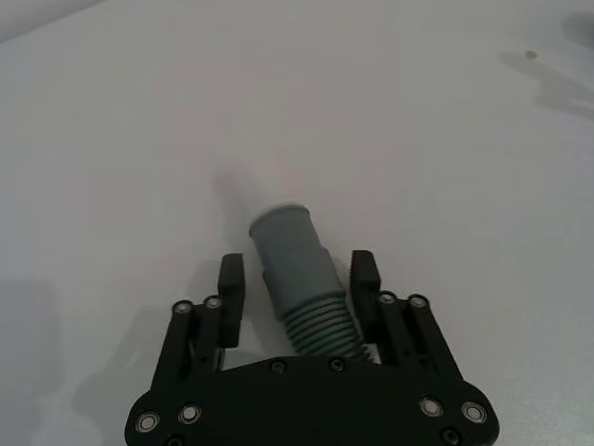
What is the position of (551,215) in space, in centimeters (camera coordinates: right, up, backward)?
(11.6, 0.3, -19.2)

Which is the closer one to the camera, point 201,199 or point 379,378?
point 379,378

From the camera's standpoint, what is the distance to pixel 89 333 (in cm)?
17.7

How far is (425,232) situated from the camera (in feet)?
0.613

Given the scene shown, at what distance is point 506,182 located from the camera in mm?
200

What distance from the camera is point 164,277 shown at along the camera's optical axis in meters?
0.188

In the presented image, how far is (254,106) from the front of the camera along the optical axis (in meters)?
0.228

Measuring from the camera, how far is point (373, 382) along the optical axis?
0.112 meters

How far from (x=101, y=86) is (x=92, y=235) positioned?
9.5 cm

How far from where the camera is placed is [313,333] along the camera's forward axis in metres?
0.151

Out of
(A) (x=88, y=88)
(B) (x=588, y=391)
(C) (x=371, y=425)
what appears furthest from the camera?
(A) (x=88, y=88)

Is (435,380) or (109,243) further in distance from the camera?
(109,243)

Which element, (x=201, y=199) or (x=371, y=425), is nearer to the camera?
(x=371, y=425)

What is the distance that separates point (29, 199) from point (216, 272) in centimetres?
10.3

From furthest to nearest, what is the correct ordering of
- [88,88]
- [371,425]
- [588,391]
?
[88,88], [588,391], [371,425]

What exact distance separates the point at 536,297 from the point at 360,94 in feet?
0.428

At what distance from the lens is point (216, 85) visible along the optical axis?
0.770ft

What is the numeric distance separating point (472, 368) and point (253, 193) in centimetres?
12.2

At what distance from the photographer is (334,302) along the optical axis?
155 millimetres

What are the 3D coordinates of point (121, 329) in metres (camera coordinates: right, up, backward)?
(-0.076, -0.047, -0.178)

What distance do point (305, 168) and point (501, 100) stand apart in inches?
4.46

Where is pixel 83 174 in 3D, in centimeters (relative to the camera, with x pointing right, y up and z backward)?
(-10.9, 2.5, -20.9)

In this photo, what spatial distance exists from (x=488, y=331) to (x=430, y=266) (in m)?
0.034
